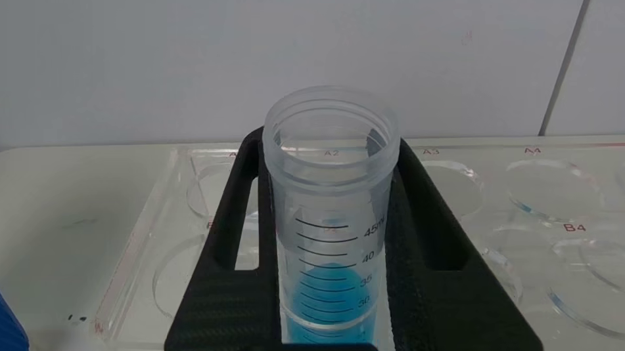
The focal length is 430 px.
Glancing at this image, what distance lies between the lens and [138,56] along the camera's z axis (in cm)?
25.5

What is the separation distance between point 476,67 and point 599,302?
13.2 centimetres

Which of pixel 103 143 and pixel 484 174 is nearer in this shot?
pixel 484 174

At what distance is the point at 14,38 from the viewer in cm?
24.9

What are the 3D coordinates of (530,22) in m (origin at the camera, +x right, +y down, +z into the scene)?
(0.115, -0.081, 0.225)

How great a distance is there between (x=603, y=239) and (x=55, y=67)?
13.02 inches

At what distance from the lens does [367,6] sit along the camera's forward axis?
224 mm

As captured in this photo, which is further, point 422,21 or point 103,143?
point 103,143

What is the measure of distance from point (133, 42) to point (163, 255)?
5.09 inches

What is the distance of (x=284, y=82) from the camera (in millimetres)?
262

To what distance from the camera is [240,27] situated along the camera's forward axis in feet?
0.779

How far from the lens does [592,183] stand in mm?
246

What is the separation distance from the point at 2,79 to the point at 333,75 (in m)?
0.223

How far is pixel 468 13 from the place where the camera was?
0.224 m

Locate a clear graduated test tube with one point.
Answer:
(330,208)

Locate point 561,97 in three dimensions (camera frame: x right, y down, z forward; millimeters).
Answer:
(147, -47, 256)

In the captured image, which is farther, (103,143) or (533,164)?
(103,143)

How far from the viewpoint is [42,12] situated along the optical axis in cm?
23.6
